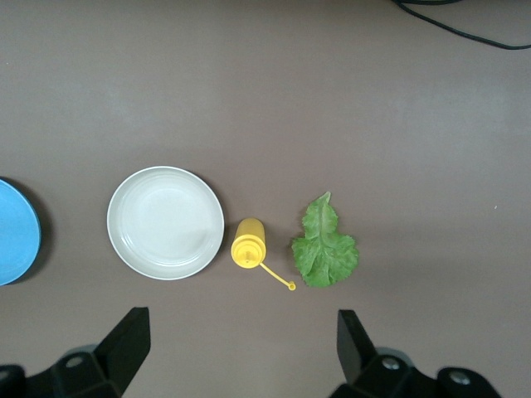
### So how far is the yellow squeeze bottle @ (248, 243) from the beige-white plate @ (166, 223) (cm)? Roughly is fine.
~20cm

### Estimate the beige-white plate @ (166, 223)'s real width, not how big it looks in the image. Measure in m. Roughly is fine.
~0.20m

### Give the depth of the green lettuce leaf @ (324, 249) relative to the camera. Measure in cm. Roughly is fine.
~57cm

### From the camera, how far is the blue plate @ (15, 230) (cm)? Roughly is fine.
~55cm

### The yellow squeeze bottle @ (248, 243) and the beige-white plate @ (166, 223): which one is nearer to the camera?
the yellow squeeze bottle

